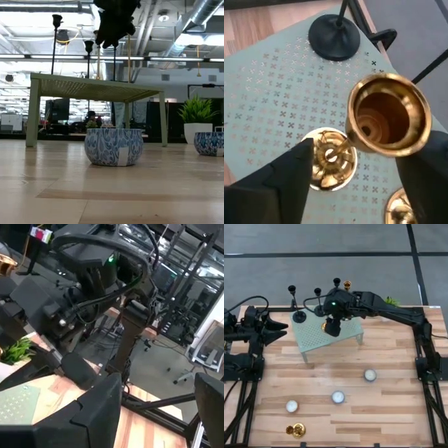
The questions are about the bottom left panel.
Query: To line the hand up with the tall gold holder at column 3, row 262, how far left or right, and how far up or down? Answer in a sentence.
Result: You point straight at the tall gold holder at column 3, row 262 after moving 19.1 centimetres to the left and 6.2 centimetres up.
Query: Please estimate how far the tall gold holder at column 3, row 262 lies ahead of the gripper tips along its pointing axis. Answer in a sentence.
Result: The approach depth from the fingertips to the tall gold holder at column 3, row 262 is about 20.8 centimetres.
